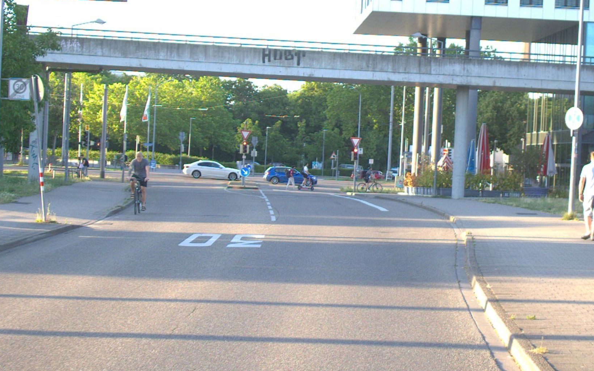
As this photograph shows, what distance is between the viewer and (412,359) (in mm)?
10042

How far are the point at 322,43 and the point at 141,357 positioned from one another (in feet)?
165

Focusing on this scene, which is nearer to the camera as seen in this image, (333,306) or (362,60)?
(333,306)

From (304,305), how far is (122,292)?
242 centimetres

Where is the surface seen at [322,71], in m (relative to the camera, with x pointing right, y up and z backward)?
(1.23, 5.42, -59.30)

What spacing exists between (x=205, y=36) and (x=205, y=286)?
4453 centimetres

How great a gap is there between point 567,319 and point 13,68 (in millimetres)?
32016

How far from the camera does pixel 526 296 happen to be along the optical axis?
14314 mm

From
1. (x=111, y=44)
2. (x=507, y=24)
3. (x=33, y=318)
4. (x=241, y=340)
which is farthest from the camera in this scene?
(x=507, y=24)

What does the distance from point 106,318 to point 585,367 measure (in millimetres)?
5097

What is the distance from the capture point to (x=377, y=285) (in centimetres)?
1625

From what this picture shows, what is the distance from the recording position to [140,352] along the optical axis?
1020 cm

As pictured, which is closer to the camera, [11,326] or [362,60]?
[11,326]

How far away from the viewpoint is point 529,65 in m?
59.6

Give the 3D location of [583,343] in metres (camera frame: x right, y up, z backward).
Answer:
(2.43, -1.33, -10.54)

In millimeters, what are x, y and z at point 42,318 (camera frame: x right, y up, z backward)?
(-2527, -1308, -12268)

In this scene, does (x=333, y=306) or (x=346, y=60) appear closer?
(x=333, y=306)

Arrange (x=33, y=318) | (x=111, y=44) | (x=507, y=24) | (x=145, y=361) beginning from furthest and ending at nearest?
(x=507, y=24) > (x=111, y=44) > (x=33, y=318) > (x=145, y=361)

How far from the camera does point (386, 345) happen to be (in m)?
10.9

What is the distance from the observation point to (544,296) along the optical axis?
14277mm

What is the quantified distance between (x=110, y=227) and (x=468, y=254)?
32.1ft

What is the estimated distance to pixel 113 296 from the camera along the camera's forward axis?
14372mm

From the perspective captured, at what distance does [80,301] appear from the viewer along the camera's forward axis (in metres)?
13.8
